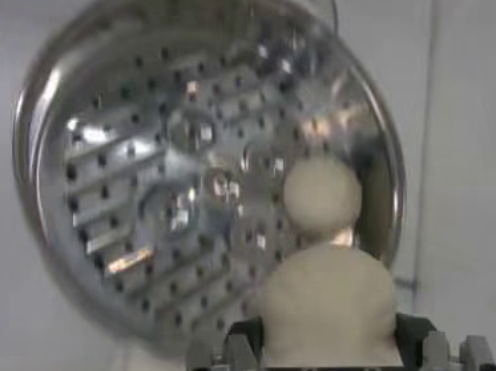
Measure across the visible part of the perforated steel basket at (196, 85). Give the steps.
Actual size ≈ 29.4 cm
Edges: (30, 222), (368, 77)
Apparent size = √((368 − 30)² + (222 − 77)²) = 368 px
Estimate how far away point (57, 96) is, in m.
0.324
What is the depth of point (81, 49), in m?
0.320
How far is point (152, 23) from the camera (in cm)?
36.7
